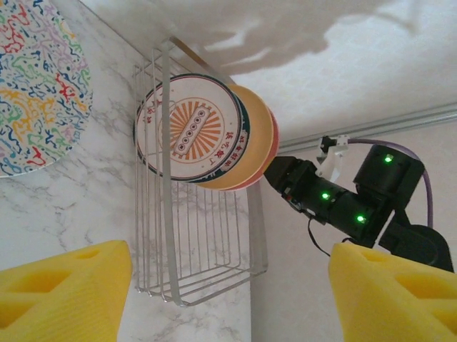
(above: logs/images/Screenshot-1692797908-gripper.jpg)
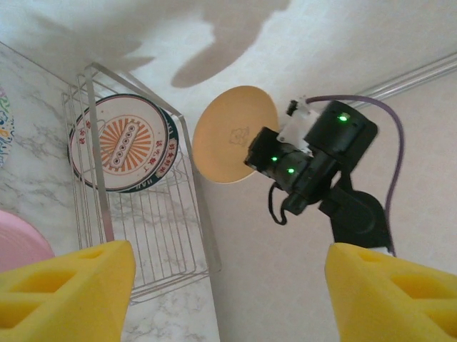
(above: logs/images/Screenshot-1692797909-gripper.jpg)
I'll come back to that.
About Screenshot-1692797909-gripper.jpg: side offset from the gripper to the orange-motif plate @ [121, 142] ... 19.1 cm left
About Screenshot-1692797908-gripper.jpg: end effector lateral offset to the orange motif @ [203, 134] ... 4.5 cm left
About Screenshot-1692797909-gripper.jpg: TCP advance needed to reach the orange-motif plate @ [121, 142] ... 37.2 cm
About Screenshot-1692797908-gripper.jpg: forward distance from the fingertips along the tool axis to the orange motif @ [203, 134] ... 34.9 cm
